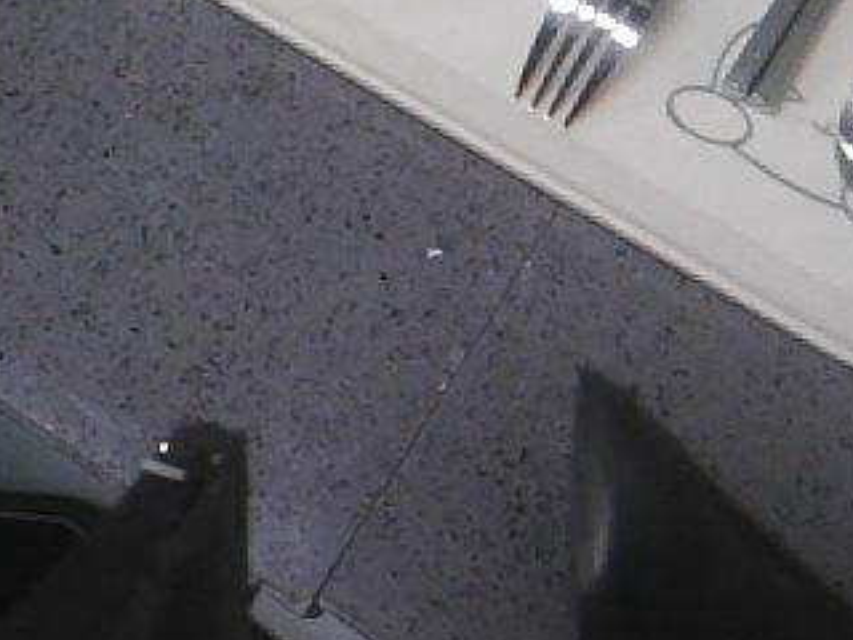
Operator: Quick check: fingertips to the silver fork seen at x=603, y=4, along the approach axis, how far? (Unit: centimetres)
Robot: 22.8
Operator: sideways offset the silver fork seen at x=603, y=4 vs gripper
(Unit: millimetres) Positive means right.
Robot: 49
